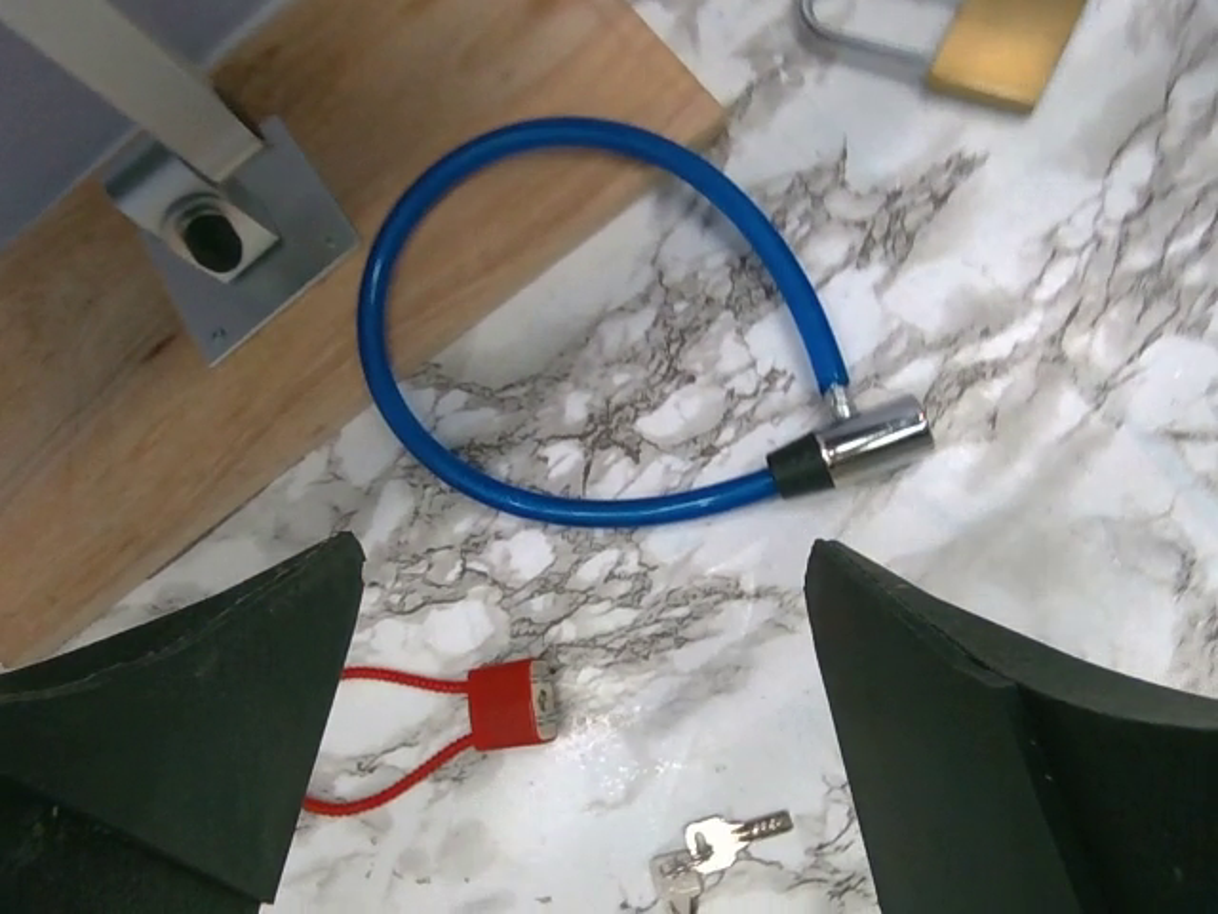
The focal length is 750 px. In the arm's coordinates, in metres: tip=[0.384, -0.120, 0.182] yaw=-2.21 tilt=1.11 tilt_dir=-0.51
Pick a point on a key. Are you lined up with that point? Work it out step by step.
Key: pixel (716, 838)
Where the gripper would land if lowered vertically: (703, 597)
Error right in the image: about 0.002 m
Error up in the image: about -0.093 m
Image right, in the arm's axes = (cos(yaw), sin(yaw)) = (cos(-2.21), sin(-2.21)) = (-0.597, -0.803)
Image up, in the arm's axes = (-sin(yaw), cos(yaw)) = (0.803, -0.597)
Move = error right * image right + error up * image up = 0.002 * (-0.597, -0.803) + (-0.093) * (0.803, -0.597) = (-0.076, 0.054) m
Goal = tip + move = (0.384, -0.120) + (-0.076, 0.054) = (0.308, -0.066) m
Length of the move = sqrt((-0.076)^2 + 0.054^2) = 0.093 m
Lined up (within 0.02 m)? 0.093 >= 0.02, so no
